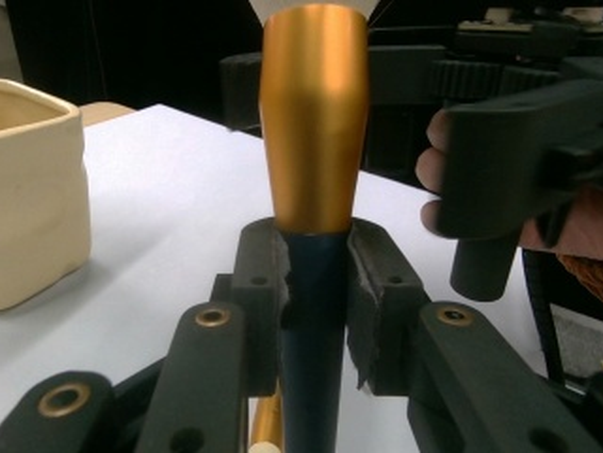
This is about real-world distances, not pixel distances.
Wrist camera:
How long would a straight line from the point at [125, 195] to the point at [161, 46] be?
Answer:
about 72.0 cm
What distance separates the point at [161, 46] from the camera?
Answer:
about 93.6 cm
How far away does the point at [264, 357] sit from the point where this was shot?
Answer:
about 6.9 cm
the depth at the point at [285, 21]?
Answer:
about 7.4 cm
